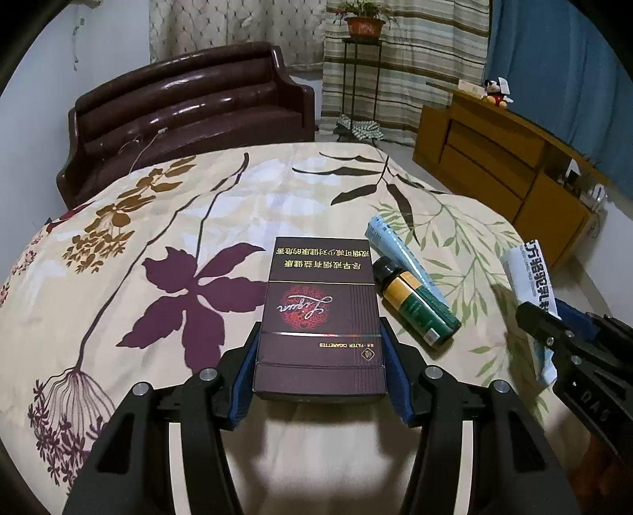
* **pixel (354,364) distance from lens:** 9.5 cm.
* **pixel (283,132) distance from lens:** 151.0 cm.
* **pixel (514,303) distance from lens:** 15.3 cm.
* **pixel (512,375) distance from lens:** 11.5 cm.
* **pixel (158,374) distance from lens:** 11.5 cm.
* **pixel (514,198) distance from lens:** 94.4 cm.
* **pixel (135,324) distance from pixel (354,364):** 15.3 cm.
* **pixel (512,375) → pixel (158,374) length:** 23.3 cm.
